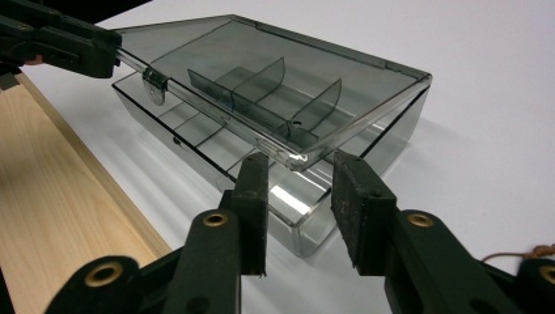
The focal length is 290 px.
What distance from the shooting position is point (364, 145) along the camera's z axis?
19.5cm

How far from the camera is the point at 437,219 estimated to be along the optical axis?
0.228ft

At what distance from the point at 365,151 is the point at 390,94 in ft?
0.26

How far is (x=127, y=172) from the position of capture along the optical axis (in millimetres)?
208

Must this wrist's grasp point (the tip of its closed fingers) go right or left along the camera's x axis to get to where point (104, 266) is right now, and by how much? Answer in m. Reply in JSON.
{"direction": "left", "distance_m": 0.044}

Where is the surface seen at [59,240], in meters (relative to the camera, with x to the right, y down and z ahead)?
(-0.154, 0.059, 0.200)

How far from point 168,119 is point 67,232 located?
0.11 meters

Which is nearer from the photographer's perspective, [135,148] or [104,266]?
[104,266]

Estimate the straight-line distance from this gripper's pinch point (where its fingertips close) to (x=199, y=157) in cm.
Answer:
6.2

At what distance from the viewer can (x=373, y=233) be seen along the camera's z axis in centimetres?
7.4

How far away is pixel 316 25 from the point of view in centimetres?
33.4

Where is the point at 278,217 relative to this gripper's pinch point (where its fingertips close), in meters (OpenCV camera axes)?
(-0.008, 0.019, 0.005)

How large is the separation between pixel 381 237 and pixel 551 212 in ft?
0.47

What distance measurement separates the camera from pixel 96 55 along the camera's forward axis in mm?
187

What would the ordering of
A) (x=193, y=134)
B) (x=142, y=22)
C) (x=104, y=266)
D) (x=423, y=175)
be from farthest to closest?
(x=142, y=22)
(x=193, y=134)
(x=423, y=175)
(x=104, y=266)

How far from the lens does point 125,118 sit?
0.833ft

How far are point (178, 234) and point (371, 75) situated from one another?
0.16 meters

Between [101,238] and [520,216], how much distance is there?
25.8 cm

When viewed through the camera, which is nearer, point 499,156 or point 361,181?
point 361,181

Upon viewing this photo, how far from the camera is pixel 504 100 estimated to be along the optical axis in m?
0.21

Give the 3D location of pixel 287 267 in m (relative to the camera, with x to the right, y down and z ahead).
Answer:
(0.005, 0.058, 0.148)

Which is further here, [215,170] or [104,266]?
[215,170]

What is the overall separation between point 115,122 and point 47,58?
3.01 inches

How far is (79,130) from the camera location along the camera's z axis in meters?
0.25

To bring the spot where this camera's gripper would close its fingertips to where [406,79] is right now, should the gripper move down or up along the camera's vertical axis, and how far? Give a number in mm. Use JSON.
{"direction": "up", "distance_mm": 54}

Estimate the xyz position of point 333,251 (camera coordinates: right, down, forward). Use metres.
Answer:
(0.030, 0.051, 0.151)

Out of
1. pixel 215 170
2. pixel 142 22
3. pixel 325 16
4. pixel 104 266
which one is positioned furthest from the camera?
pixel 142 22
